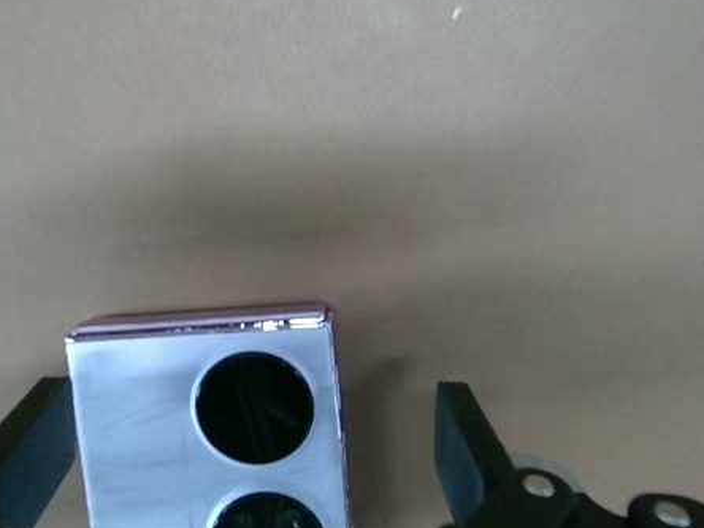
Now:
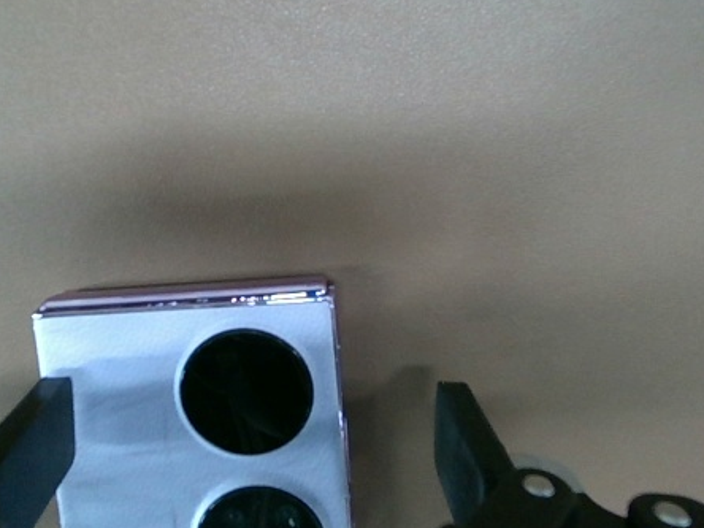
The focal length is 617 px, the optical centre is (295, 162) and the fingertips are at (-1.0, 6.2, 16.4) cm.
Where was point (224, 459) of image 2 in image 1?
[235, 467]
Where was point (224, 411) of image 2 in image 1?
[234, 424]
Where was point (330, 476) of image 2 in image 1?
[330, 483]
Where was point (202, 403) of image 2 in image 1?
[214, 418]
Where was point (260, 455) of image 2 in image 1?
[267, 465]
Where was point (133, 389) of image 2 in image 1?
[154, 405]
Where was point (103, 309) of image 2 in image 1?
[127, 335]
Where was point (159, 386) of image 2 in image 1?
[177, 402]
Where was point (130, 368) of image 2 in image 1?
[151, 387]
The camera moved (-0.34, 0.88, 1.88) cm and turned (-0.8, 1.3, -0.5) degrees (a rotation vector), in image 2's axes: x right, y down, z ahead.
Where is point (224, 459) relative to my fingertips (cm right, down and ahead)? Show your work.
In image 1: (235, 467)
Lens distortion: small
Corrected for the turn = (235, 467) rotated by (0.8, -1.3, 0.5) degrees = (219, 457)
Disparity in x = 219 − 224 = -5 px, too small to triangulate
Depth by eye ≈ 14.9 cm
Right of the camera = (x − centre x) × depth / focal length = (224 − 295) × 14.9 / 617 = -1.7 cm
Down from the camera = (y − centre y) × depth / focal length = (459 − 162) × 14.9 / 617 = 7.2 cm
Offset = (right, down, depth) − fingertips = (-1.7, 7.2, 14.9) − (-1.0, 6.2, 16.4) = (-0.7, 1.0, -1.5) cm
Would the fingertips close on that exact spot? yes
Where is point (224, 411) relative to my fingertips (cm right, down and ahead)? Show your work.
In image 1: (234, 424)
Lens distortion: small
Corrected for the turn = (234, 424) rotated by (0.8, -1.3, 0.5) degrees = (218, 414)
Disparity in x = 218 − 224 = -6 px, too small to triangulate
Depth by eye ≈ 14.7 cm
Right of the camera = (x − centre x) × depth / focal length = (224 − 295) × 14.7 / 617 = -1.7 cm
Down from the camera = (y − centre y) × depth / focal length = (411 − 162) × 14.7 / 617 = 5.9 cm
Offset = (right, down, depth) − fingertips = (-1.7, 5.9, 14.7) − (-1.0, 6.2, 16.4) = (-0.7, -0.3, -1.7) cm
Would the fingertips close on that exact spot? yes
